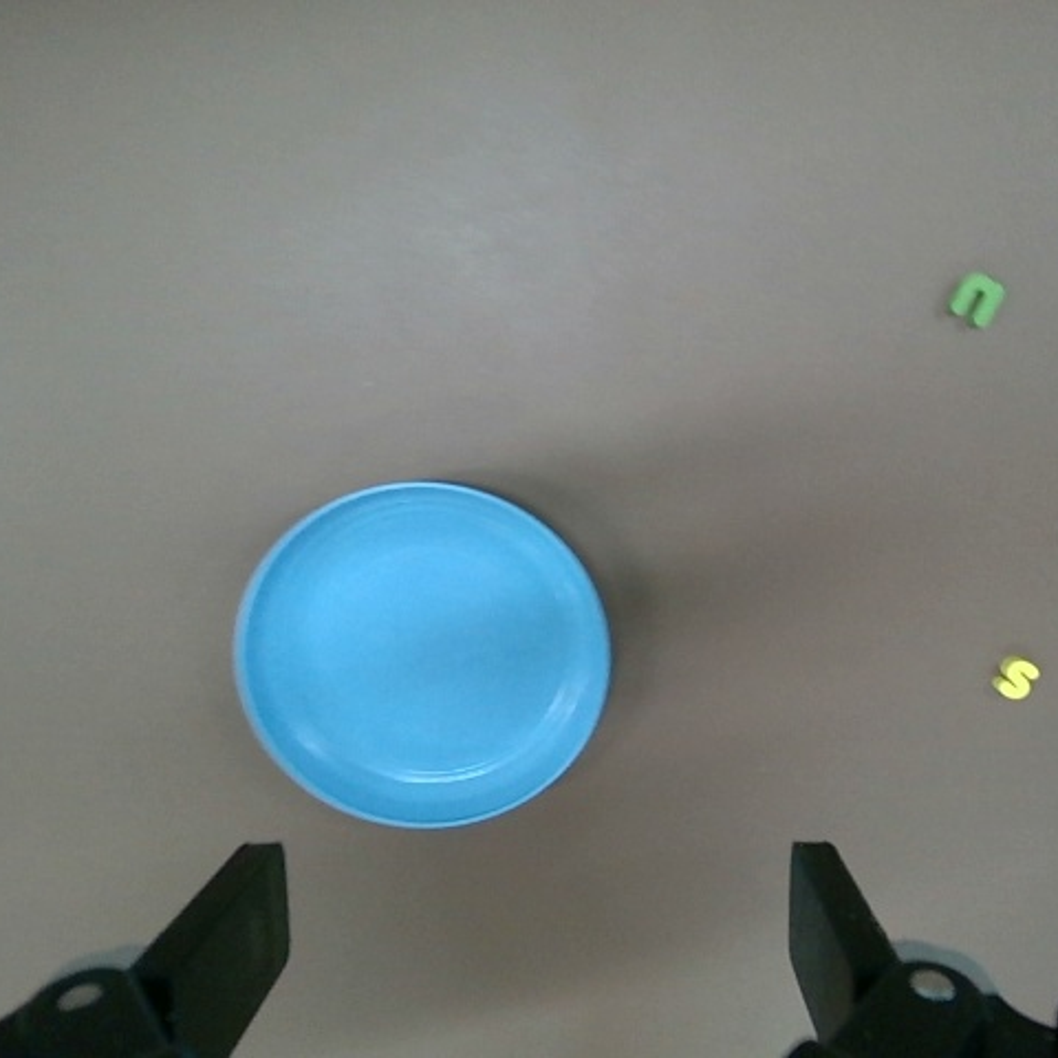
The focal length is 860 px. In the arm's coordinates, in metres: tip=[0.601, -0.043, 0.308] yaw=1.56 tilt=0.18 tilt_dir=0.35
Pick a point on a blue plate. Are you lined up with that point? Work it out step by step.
Blue plate: at (424, 629)
Where the gripper would land: (539, 519)
Error right in the picture: about -0.066 m
Error up in the picture: about -0.065 m
Picture right, in the arm's axes = (cos(yaw), sin(yaw)) = (cos(1.56), sin(1.56)) = (0.011, 1.000)
Picture up, in the arm's axes = (-sin(yaw), cos(yaw)) = (-1.000, 0.011)
Move = error right * picture right + error up * picture up = -0.066 * (0.011, 1.000) + (-0.065) * (-1.000, 0.011) = (0.064, -0.067) m
Goal = tip + move = (0.601, -0.043) + (0.064, -0.067) = (0.665, -0.110) m
Distance to move = sqrt(0.064^2 + (-0.067)^2) = 0.093 m
Lined up (within 0.02 m)? 0.093 >= 0.02, so no
